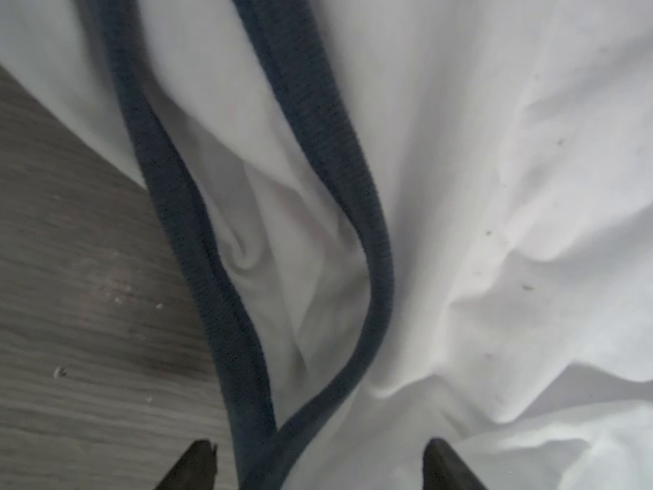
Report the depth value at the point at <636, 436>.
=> 14.9 cm
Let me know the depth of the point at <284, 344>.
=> 10.8 cm
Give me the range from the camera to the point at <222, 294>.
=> 9.9 cm
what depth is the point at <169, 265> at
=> 10.0 cm
